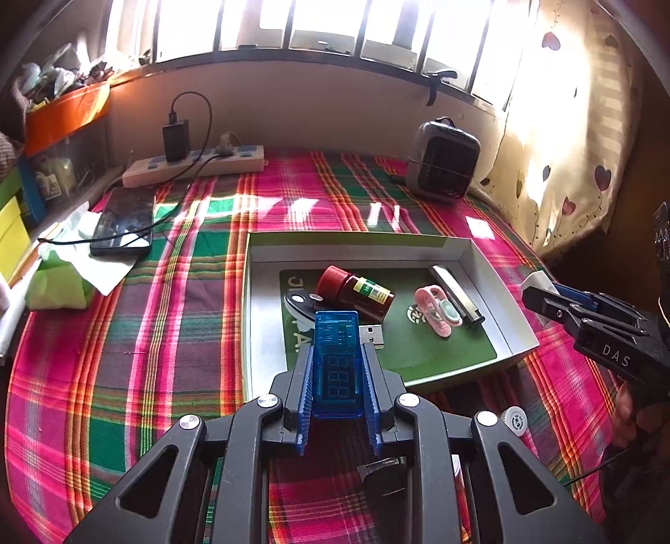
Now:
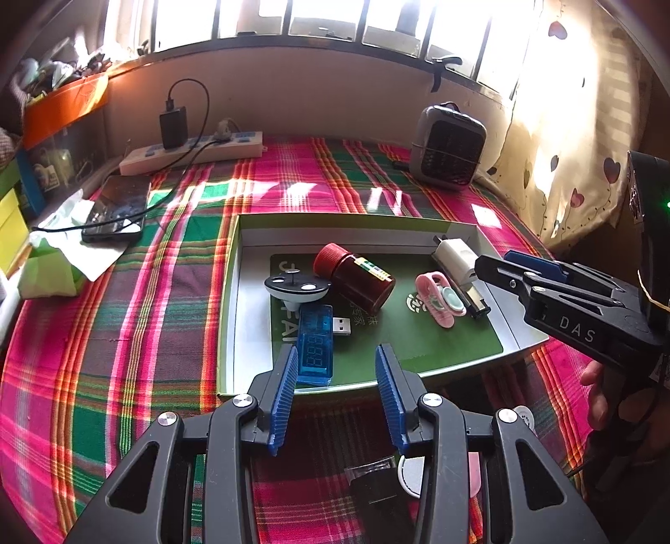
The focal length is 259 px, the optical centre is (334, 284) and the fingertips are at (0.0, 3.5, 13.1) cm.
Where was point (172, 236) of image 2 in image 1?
[181, 251]
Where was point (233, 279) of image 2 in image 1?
[247, 294]
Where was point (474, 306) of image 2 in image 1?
[469, 316]
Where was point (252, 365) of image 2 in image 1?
[269, 375]
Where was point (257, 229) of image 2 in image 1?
[266, 246]
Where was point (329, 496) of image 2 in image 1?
[343, 492]
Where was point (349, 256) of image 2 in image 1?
[352, 277]
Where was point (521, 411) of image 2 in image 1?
[513, 411]
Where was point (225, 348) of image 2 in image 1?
[244, 358]
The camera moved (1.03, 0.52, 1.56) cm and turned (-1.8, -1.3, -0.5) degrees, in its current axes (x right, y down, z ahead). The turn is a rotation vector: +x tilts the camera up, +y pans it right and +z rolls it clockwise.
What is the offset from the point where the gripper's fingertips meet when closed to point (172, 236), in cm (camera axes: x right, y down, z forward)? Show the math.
Same point in image 1: (181, 251)
Lens distortion: too large to triangulate
Depth ≈ 21.8 cm
Right of the camera ≈ -16.2 cm
Down from the camera ≈ -4.8 cm
Offset = (right, down, depth) - fingertips = (-16.2, -4.8, 21.8) - (0.0, 3.5, 13.1) = (-16.2, -8.3, 8.7) cm
Is that point where the fingertips would close? no
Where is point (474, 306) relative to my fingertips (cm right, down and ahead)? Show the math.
Same point in image 1: (469, 316)
Lens distortion: too large to triangulate
Depth ≈ 20.2 cm
Right of the camera ≈ 12.2 cm
Down from the camera ≈ 1.9 cm
Offset = (right, down, depth) - fingertips = (12.2, 1.9, 20.2) - (0.0, 3.5, 13.1) = (12.2, -1.6, 7.1) cm
Is that point where the fingertips would close? no
